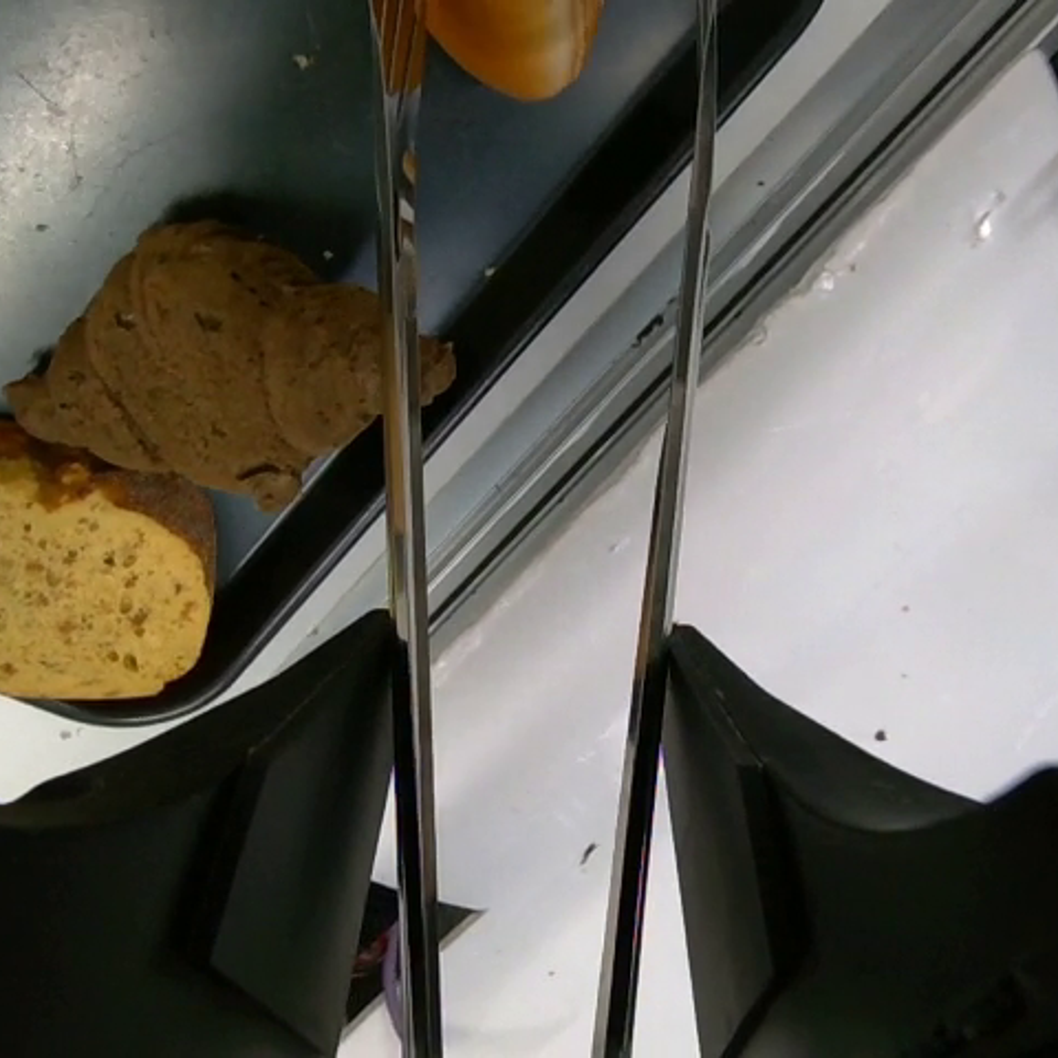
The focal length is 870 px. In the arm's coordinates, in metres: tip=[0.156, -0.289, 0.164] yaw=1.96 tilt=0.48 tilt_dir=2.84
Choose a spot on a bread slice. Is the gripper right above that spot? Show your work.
Bread slice: pixel (25, 571)
Spot straight below the gripper: (397, 363)
Gap right in the picture: about -0.113 m
Gap up in the picture: about -0.040 m
Picture right, in the arm's axes = (cos(yaw), sin(yaw)) = (cos(1.96), sin(1.96)) = (-0.379, 0.925)
Picture up, in the arm's axes = (-sin(yaw), cos(yaw)) = (-0.925, -0.379)
Move = gap right * picture right + gap up * picture up = -0.113 * (-0.379, 0.925) + (-0.040) * (-0.925, -0.379) = (0.080, -0.089) m
New position = tip + move = (0.156, -0.289) + (0.080, -0.089) = (0.236, -0.378) m
Distance to move = sqrt(0.080^2 + (-0.089)^2) = 0.120 m
Lined up (within 0.02 m)? 0.120 >= 0.02, so no
